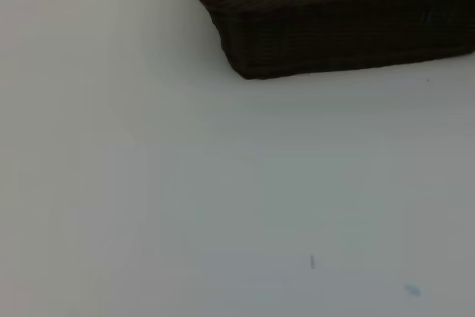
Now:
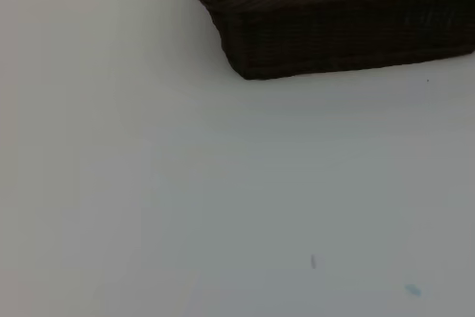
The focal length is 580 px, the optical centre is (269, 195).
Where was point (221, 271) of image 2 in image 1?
[220, 271]
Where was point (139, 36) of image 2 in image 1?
[139, 36]
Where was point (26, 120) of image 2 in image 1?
[25, 120]
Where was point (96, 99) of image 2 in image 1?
[96, 99]
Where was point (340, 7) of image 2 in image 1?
[340, 7]
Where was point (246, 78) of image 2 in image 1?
[245, 77]
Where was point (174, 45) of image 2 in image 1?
[173, 45]
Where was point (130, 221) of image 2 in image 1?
[129, 221]
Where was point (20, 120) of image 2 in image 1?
[20, 120]
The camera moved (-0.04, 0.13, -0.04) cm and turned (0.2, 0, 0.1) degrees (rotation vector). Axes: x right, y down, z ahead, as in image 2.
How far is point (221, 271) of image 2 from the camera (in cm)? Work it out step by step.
Match in image 1: (220, 271)
Lens distortion: small
With the camera's turn undone = (220, 271) rotated by (-0.2, 0, -0.1) degrees = (220, 273)
Shift in y = 273 - 271 = 2 px, too small to triangulate
Estimated depth: about 36.7 cm
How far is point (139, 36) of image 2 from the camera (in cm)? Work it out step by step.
Match in image 1: (139, 36)
Lens distortion: small
With the camera's turn undone = (139, 36) rotated by (-0.2, 0, -0.1) degrees = (139, 38)
Shift in y = 38 - 36 = 2 px, too small to triangulate
Estimated depth: about 51.2 cm
